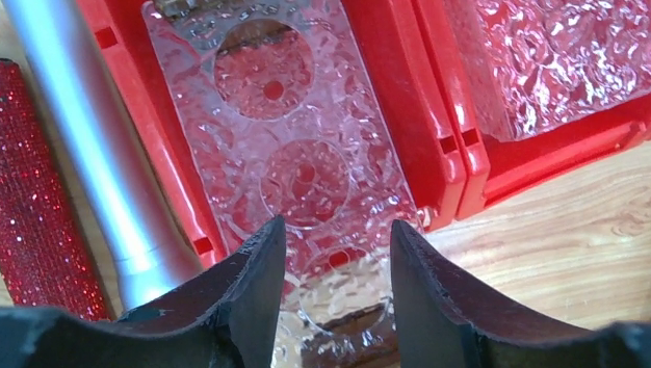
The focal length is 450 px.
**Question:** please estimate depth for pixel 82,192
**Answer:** roughly 25.4 centimeters

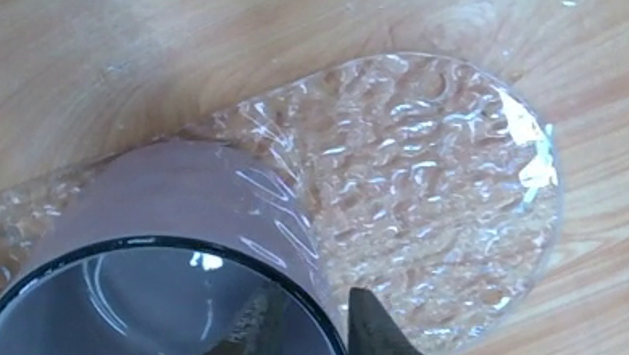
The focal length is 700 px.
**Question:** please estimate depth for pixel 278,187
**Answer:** roughly 22.3 centimeters

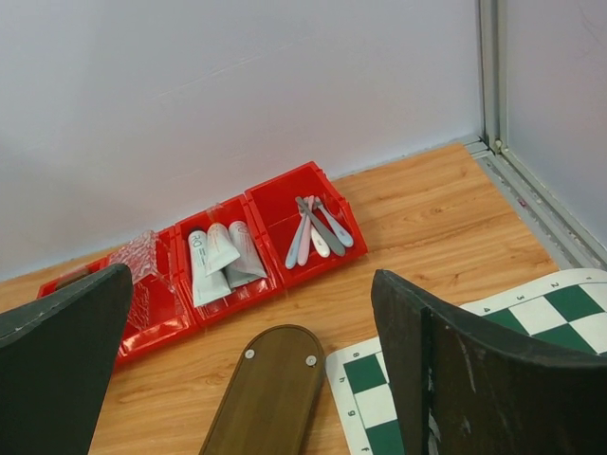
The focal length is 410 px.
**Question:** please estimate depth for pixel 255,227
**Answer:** roughly 56.5 centimeters

